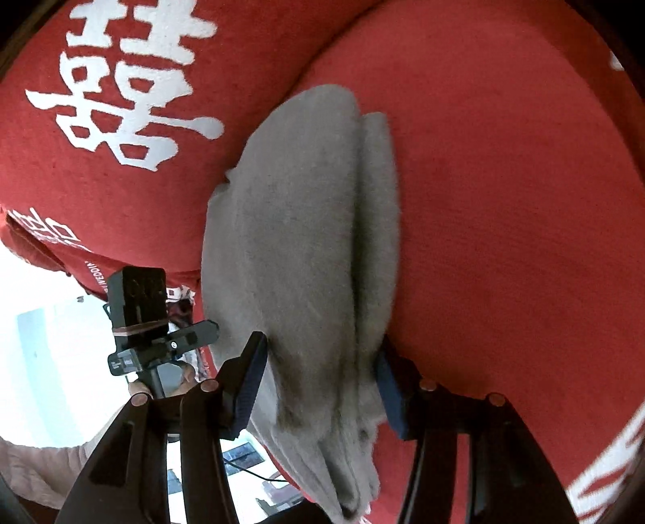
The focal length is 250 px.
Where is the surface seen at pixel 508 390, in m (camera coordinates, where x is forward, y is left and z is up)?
(0.069, -0.077, -0.047)

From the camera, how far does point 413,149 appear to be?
0.329 ft

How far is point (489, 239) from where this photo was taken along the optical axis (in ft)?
0.255

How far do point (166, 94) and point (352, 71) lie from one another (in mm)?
138

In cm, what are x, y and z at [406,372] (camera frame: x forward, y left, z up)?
(8.6, -3.4, -3.7)

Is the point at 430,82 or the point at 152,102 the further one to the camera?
the point at 152,102

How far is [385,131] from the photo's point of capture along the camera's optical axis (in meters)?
0.099

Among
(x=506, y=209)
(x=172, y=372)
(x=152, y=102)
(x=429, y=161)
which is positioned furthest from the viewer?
(x=172, y=372)

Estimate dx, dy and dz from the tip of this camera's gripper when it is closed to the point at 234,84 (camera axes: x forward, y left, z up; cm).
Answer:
(1.4, 6.4, 18.4)

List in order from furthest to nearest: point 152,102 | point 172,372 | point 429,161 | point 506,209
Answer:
point 172,372 > point 152,102 > point 429,161 > point 506,209

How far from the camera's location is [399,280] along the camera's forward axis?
0.113 m

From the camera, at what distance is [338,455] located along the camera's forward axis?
0.109 m

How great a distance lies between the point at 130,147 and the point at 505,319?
29.6 cm

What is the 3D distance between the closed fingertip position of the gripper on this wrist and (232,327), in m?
0.078

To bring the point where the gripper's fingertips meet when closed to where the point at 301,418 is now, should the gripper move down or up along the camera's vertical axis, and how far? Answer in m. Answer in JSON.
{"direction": "down", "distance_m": 0.037}

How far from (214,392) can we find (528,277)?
4.70 inches

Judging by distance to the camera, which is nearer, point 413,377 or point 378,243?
point 413,377

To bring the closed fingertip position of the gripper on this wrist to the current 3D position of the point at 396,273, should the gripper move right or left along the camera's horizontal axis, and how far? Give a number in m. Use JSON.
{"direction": "right", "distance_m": 0.035}

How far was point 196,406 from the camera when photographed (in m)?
0.065

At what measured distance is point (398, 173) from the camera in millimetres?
108

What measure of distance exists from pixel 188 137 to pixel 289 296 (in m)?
0.185

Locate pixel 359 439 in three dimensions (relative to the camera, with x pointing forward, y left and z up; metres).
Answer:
(0.106, -0.022, -0.085)

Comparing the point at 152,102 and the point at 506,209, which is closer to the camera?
the point at 506,209

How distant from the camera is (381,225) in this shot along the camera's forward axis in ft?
0.345

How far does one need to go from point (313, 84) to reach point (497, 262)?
0.580 feet

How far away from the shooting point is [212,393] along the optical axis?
73 millimetres

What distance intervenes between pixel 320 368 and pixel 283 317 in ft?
0.097
